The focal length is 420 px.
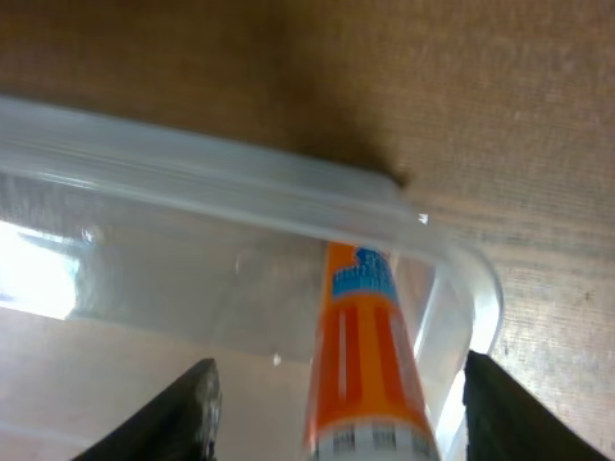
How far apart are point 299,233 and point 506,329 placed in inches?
4.58

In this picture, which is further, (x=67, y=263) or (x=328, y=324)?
(x=67, y=263)

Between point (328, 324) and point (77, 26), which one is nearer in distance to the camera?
point (328, 324)

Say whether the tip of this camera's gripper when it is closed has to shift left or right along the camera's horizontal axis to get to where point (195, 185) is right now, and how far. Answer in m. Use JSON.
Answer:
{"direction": "left", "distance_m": 0.057}

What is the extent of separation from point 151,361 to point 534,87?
0.239m

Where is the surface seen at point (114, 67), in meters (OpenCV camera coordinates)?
(-0.085, -0.072, 0.186)

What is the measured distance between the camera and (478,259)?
0.641 feet

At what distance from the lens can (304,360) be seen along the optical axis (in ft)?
0.749

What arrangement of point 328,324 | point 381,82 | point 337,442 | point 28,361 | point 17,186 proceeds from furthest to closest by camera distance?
point 28,361 → point 17,186 → point 381,82 → point 328,324 → point 337,442

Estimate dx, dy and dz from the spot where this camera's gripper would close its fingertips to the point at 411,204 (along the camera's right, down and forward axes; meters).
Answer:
(0.044, -0.047, 0.095)

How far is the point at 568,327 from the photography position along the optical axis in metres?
0.202

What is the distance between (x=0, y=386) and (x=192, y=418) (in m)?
0.255

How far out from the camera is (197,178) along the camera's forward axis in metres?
0.199

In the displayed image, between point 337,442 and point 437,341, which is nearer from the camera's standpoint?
point 337,442

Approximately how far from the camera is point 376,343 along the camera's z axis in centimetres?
10.3

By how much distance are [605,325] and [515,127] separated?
11.3cm

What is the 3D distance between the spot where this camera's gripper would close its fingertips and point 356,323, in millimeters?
21

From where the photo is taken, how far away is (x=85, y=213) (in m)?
0.213

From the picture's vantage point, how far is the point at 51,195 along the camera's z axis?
21.1cm

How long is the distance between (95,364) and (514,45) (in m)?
0.271

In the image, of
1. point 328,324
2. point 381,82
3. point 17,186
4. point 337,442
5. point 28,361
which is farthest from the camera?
point 28,361

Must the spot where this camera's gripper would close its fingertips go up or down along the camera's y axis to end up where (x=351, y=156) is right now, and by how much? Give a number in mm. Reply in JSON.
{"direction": "up", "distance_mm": 68}

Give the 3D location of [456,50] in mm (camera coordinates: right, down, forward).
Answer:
(61, -73, 166)

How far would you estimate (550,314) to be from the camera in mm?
201

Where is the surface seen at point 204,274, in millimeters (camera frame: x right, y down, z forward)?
(-53, 23, 217)

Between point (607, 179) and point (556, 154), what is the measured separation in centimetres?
2.6

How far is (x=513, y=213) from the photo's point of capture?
0.610 feet
